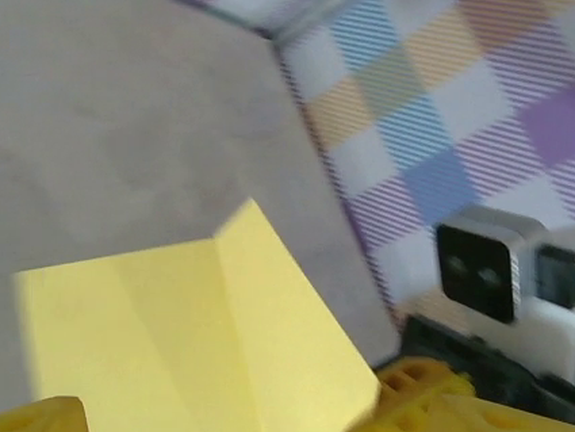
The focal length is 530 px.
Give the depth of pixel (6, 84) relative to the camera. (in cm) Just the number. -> 38.7
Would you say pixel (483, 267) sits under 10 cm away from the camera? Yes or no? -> no
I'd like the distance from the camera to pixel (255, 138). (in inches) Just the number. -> 26.1
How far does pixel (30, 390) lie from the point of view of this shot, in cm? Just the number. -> 30.3
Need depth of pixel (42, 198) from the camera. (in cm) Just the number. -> 36.9
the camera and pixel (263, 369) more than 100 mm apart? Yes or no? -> yes
